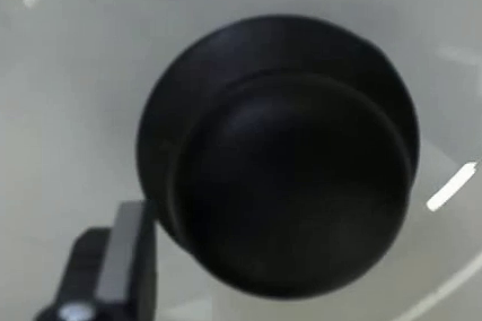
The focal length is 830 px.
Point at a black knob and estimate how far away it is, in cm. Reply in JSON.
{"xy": [280, 121], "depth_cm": 16.4}
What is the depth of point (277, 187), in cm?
16.8
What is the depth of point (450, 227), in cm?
23.4
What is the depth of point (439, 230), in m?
0.234
